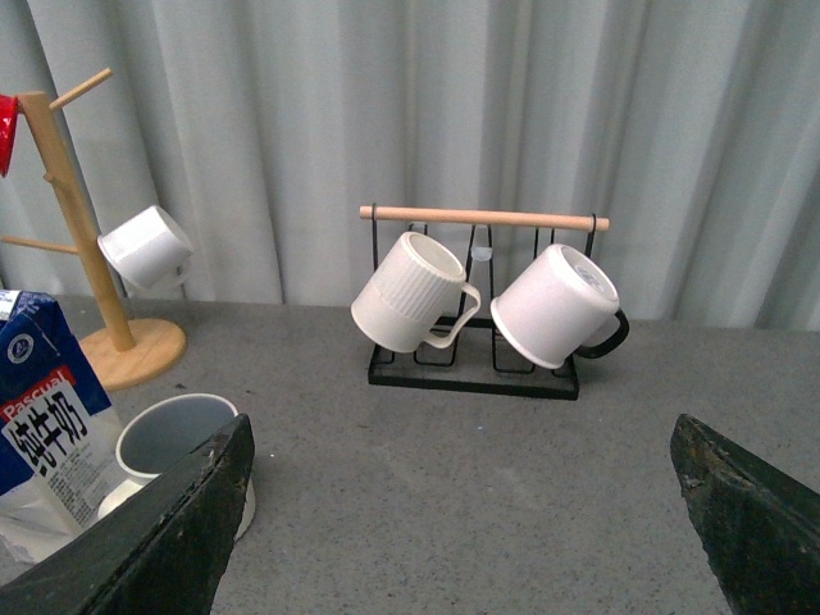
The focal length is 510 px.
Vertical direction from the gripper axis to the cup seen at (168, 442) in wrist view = Down.
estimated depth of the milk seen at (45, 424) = 305 mm.
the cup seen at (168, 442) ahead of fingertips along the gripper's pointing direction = 209 mm.
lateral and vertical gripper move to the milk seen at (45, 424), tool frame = Left by 229 mm; down by 141 mm.
